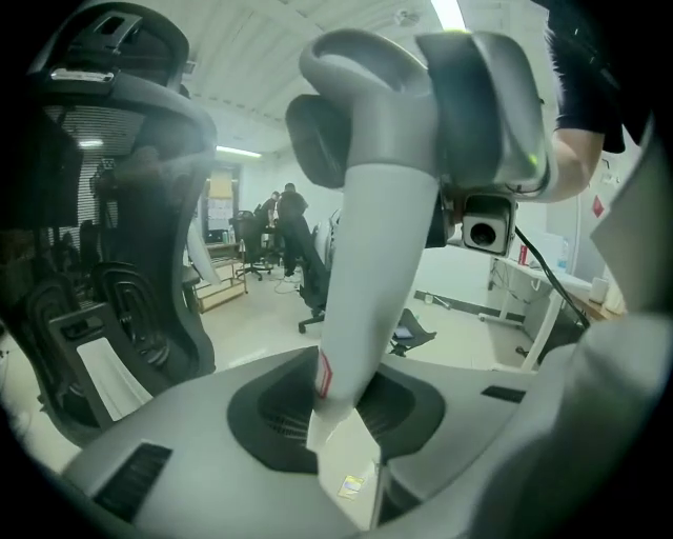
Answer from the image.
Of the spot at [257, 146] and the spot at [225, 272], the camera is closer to the spot at [225, 272].
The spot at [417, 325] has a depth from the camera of 0.89m.
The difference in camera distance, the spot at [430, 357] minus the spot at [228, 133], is -1.46m.
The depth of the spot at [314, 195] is 3.09m.
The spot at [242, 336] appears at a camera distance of 1.15m.
